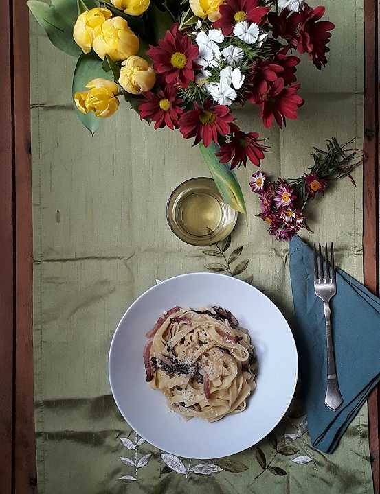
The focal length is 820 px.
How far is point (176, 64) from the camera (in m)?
0.76
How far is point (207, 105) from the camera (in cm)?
78.0
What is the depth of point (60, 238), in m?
0.98
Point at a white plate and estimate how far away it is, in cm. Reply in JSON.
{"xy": [154, 401], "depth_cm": 95.7}
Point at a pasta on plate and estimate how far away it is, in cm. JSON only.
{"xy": [200, 361], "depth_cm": 93.8}
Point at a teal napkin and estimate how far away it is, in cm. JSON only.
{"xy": [345, 339], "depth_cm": 95.7}
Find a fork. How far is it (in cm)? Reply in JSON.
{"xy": [326, 296], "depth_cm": 95.7}
